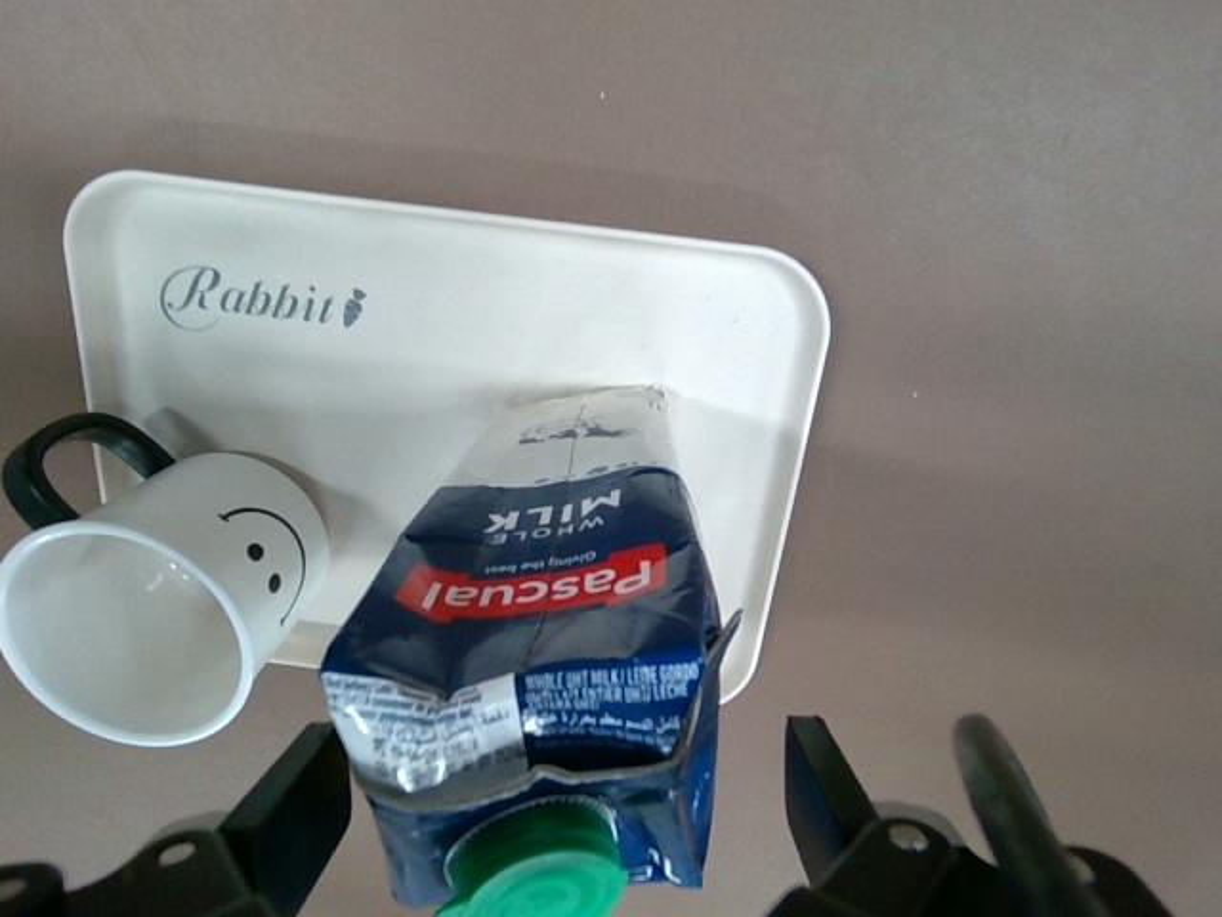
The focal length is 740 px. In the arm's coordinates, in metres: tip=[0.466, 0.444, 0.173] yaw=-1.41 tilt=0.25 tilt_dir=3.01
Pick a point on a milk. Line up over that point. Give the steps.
Milk: pixel (545, 650)
Where the gripper would land: (614, 460)
Offset right in the image ≈ 0.000 m
Offset up in the image ≈ 0.039 m (measured parallel to the ground, though from here the point appears below the landing spot)
Image right, in the arm's axes = (cos(yaw), sin(yaw)) = (cos(-1.41), sin(-1.41)) = (0.160, -0.987)
Image up, in the arm's axes = (-sin(yaw), cos(yaw)) = (0.987, 0.160)
Move = offset right * image right + offset up * image up = 0.000 * (0.160, -0.987) + 0.039 * (0.987, 0.160) = (0.038, 0.006) m
Target = tip + move = (0.466, 0.444) + (0.038, 0.006) = (0.504, 0.450) m
Distance to move = sqrt(0.038^2 + 0.006^2) = 0.038 m
Lined up before the move (within 0.02 m)? 0.038 >= 0.02, so no
